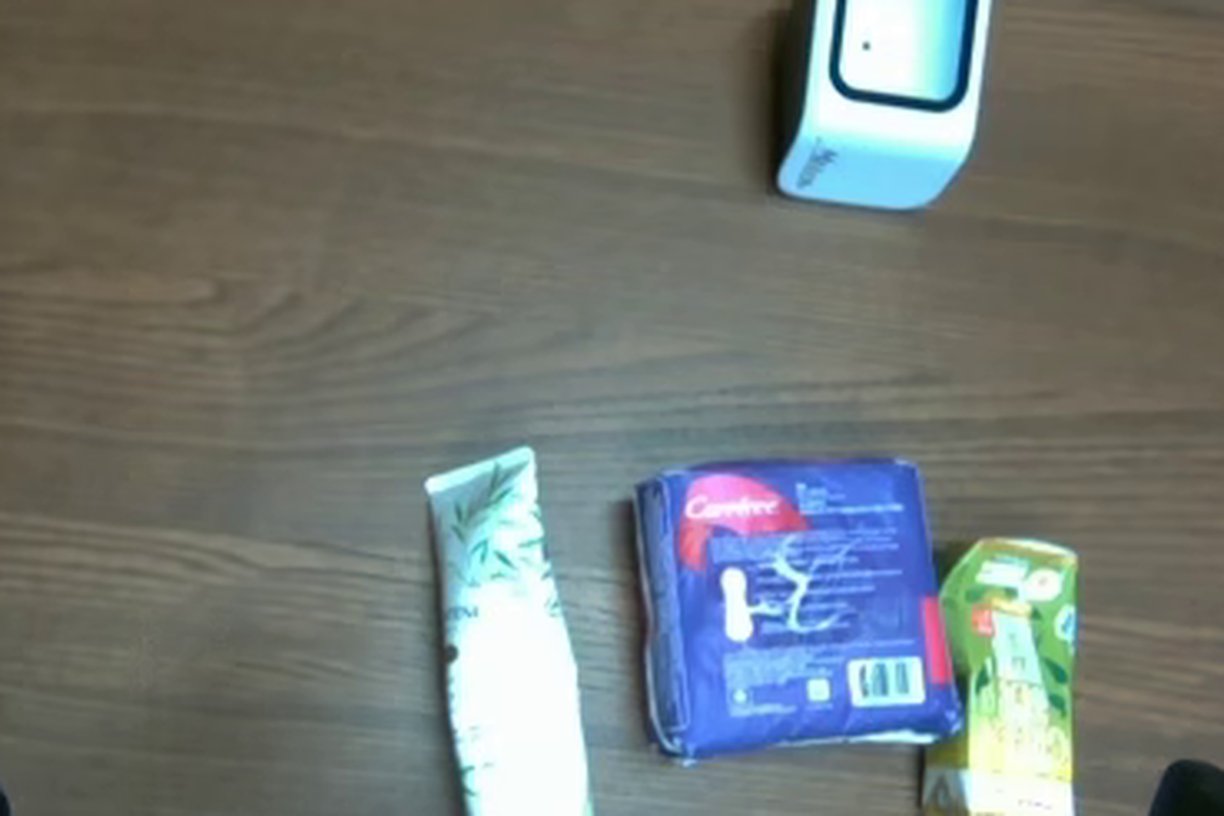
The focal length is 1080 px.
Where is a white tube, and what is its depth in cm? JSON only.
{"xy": [505, 631], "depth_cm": 44.9}
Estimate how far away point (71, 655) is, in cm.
47.0
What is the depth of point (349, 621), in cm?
49.1
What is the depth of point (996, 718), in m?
0.483
